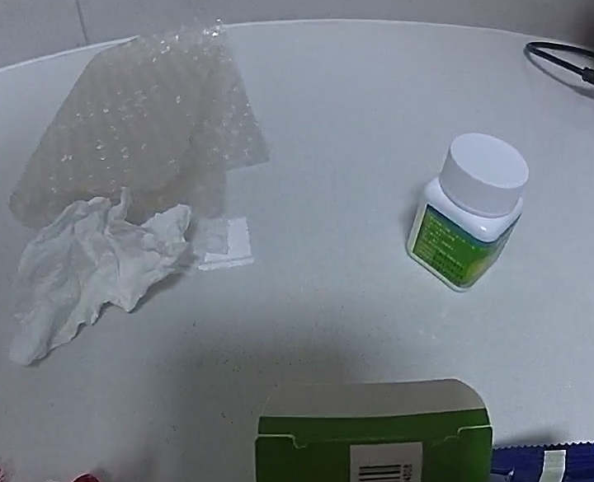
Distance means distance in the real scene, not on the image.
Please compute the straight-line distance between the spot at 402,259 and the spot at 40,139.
Just about 23.5 centimetres.
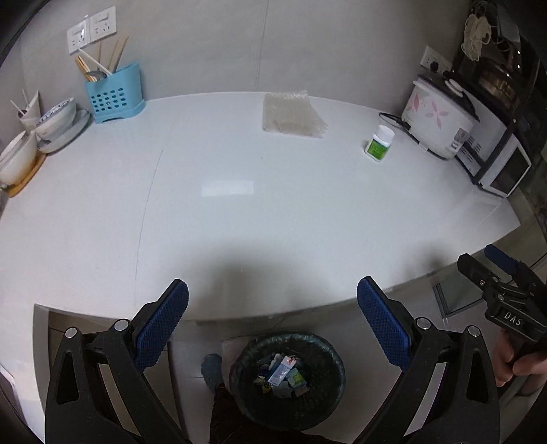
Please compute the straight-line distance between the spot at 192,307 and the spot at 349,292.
Just about 17.4 centimetres.
